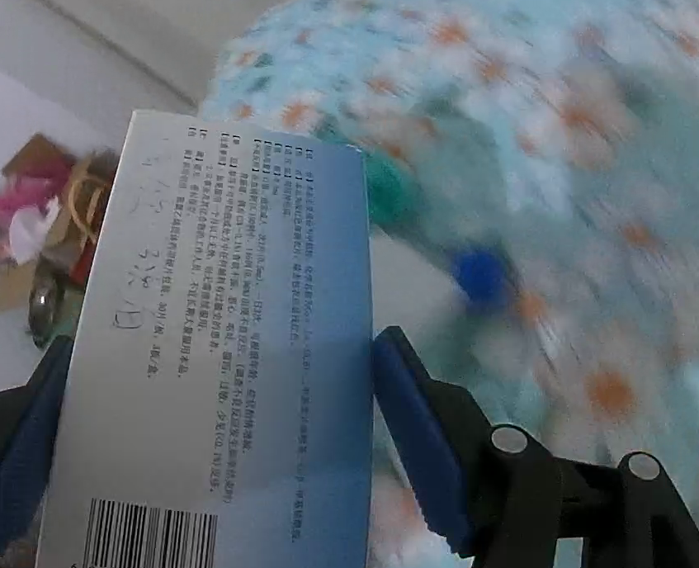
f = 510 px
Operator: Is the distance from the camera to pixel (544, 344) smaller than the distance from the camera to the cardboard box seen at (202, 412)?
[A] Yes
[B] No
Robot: B
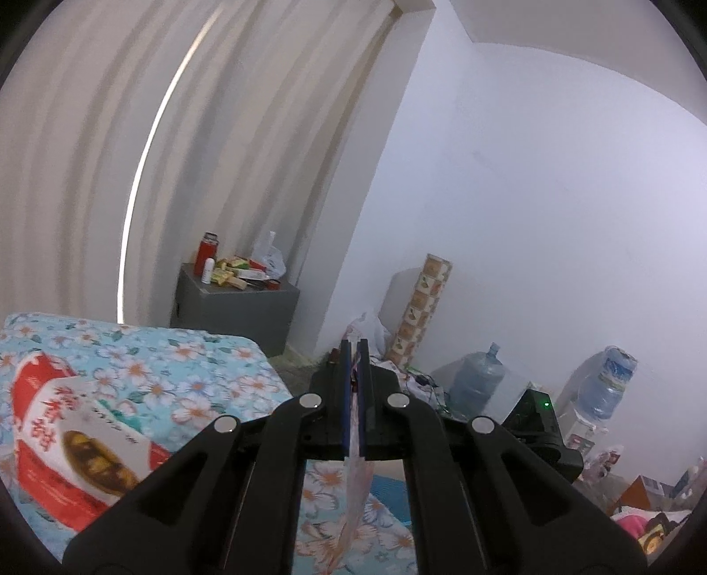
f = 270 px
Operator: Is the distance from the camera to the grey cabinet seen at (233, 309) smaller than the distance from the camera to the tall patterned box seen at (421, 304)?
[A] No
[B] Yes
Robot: B
